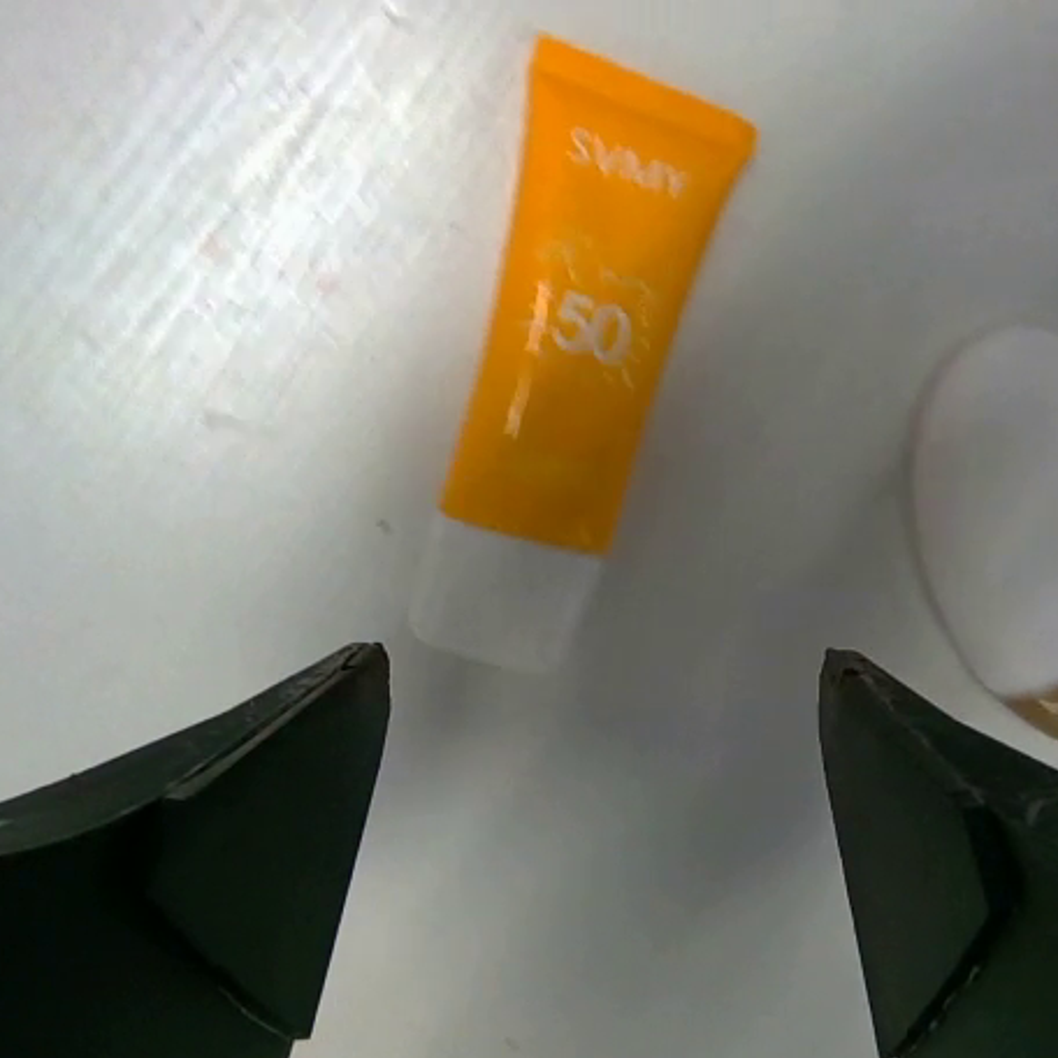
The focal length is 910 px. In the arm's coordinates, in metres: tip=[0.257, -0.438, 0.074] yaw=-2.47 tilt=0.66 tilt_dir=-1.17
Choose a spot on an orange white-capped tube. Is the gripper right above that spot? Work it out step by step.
Orange white-capped tube: at (632, 161)
Spot straight below the gripper: (560, 579)
Gap right in the picture: about 0.013 m
Gap up in the picture: about 0.083 m
Picture right, in the arm's axes = (cos(yaw), sin(yaw)) = (cos(-2.47), sin(-2.47)) = (-0.783, -0.622)
Picture up, in the arm's axes = (-sin(yaw), cos(yaw)) = (0.622, -0.783)
Move = gap right * picture right + gap up * picture up = 0.013 * (-0.783, -0.622) + 0.083 * (0.622, -0.783) = (0.041, -0.073) m
Target = tip + move = (0.257, -0.438) + (0.041, -0.073) = (0.298, -0.511) m
Length of the move = sqrt(0.041^2 + (-0.073)^2) = 0.084 m
Lined up (within 0.02 m)? 0.084 >= 0.02, so no
